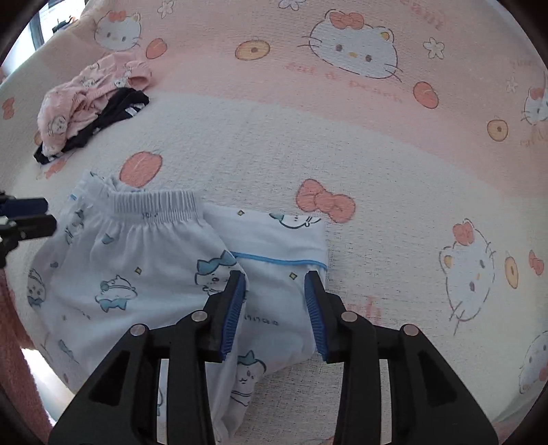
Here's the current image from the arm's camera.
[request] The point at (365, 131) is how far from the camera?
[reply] 23.9 cm
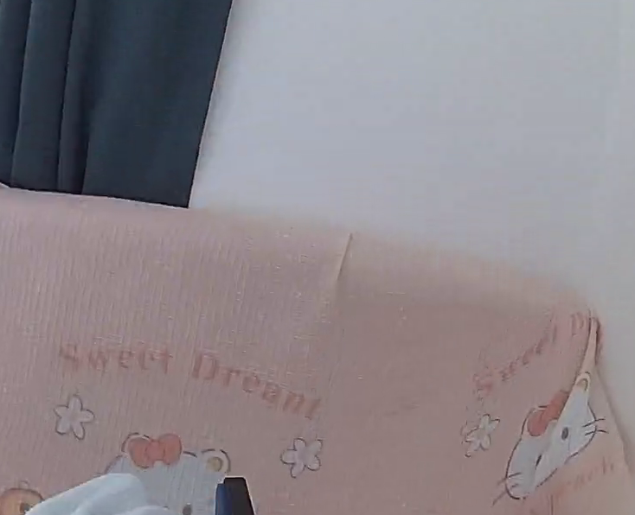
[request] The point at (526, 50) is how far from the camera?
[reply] 67.3 cm
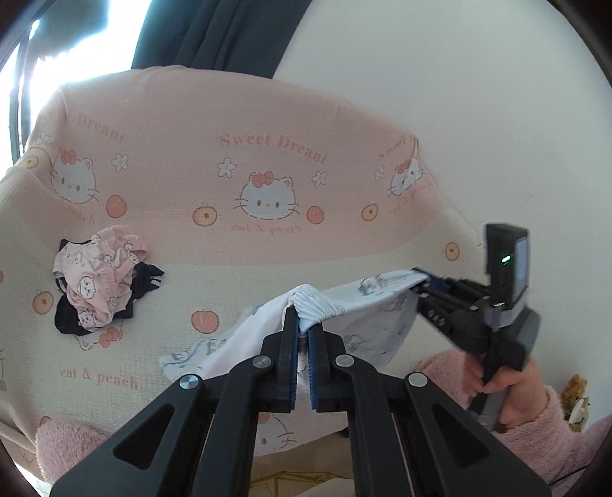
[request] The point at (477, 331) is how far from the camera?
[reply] 12.9 cm
